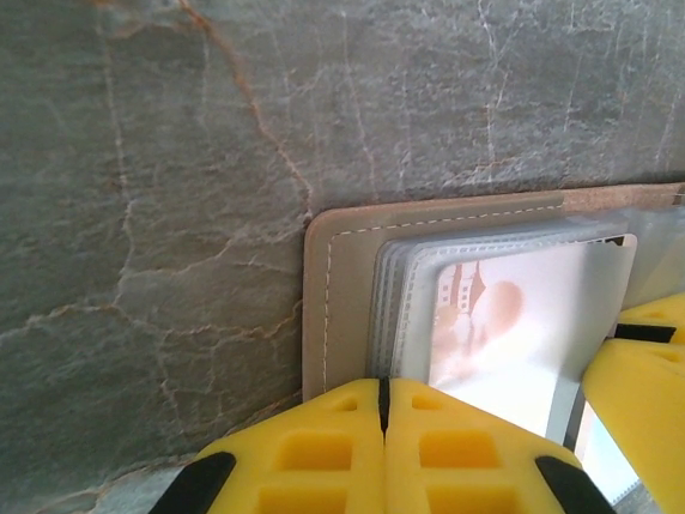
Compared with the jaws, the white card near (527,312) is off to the right.
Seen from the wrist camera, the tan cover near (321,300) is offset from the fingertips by 1.1 cm to the left.
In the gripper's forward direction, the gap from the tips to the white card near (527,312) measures 1.4 cm.
